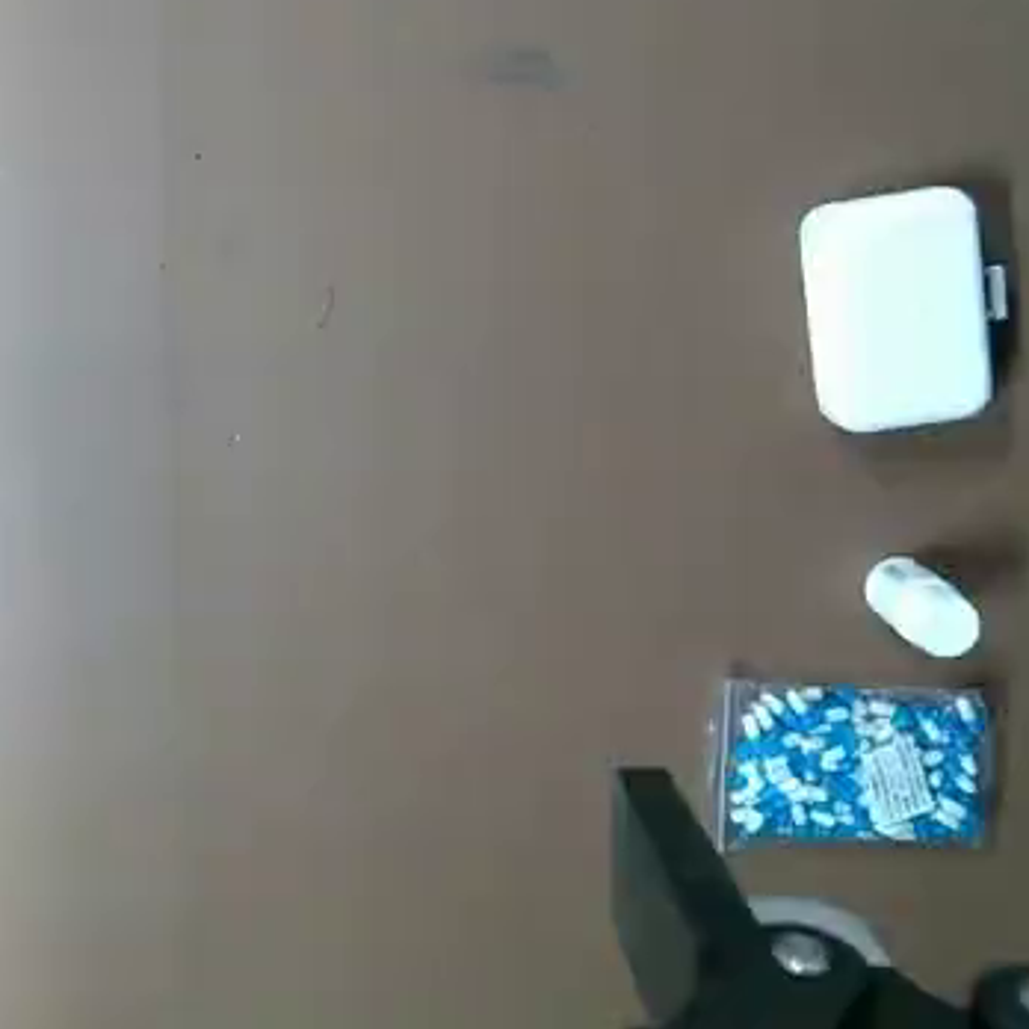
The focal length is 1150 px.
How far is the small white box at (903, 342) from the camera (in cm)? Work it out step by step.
True size: about 10.7 cm
Opposite edges: (887, 192), (913, 424)
Apparent size = sqrt((913 - 887)^2 + (424 - 192)^2) = 233 px
Distance = focal length * true size / apparent size = 1150 * 10.7 / 233 = 52.8 cm
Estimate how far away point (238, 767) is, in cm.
60.3
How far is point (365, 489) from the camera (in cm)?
57.9
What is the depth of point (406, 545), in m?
0.582
